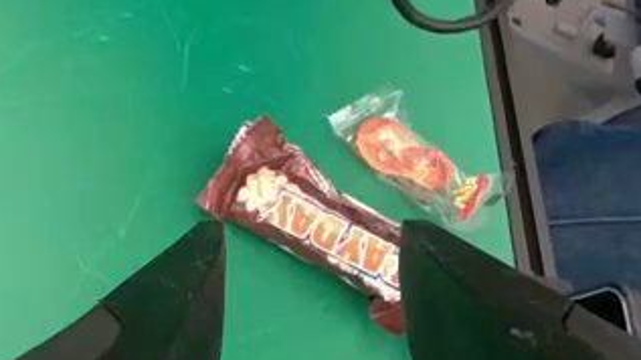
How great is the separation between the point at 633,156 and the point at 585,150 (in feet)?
0.114

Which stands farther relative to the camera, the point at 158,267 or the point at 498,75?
the point at 498,75

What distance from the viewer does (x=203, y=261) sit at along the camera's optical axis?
0.288 ft

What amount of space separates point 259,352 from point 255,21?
0.152m

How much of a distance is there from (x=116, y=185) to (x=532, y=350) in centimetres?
20.3

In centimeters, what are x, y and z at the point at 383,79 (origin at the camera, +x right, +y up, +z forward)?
(2.9, 4.8, 31.5)

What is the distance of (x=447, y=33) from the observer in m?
0.343

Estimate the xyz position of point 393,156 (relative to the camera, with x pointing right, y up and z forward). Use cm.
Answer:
(3.0, 1.0, 29.0)

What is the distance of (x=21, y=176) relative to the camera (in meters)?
0.233

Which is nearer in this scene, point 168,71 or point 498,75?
point 168,71

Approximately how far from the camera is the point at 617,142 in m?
0.565

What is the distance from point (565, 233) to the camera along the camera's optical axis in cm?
51.9

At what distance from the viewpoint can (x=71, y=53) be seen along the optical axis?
26.2 centimetres

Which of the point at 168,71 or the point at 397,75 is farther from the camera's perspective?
the point at 397,75

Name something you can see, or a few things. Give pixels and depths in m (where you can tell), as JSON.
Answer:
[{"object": "clear-wrapped orange sweet", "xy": [415, 164]}, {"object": "brown bar", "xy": [314, 219], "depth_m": 0.246}]

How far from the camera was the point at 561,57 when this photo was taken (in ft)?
4.940

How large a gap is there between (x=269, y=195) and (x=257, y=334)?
0.168ft

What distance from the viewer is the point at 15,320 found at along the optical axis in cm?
21.2
